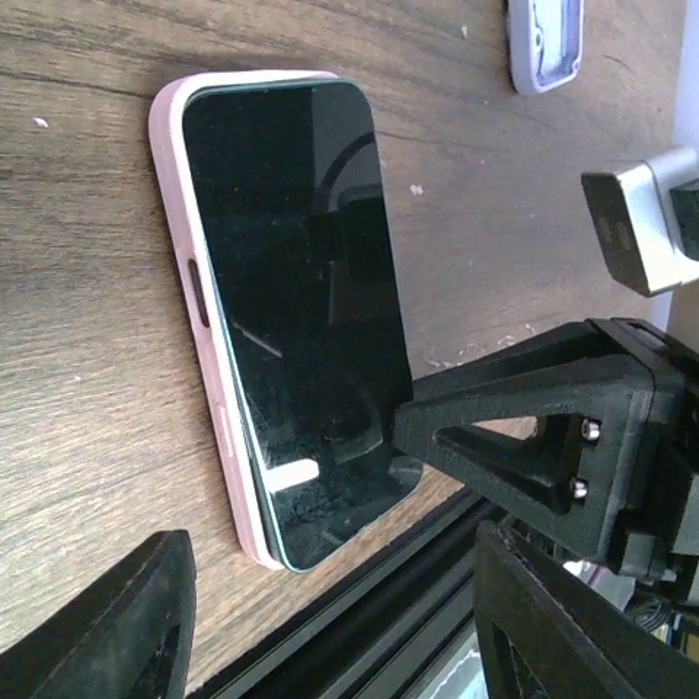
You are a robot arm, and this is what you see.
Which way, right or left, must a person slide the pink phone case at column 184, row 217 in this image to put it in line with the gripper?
right
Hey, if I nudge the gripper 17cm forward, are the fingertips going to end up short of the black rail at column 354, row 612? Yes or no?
No
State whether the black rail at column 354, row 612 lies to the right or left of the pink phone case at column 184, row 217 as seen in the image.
right
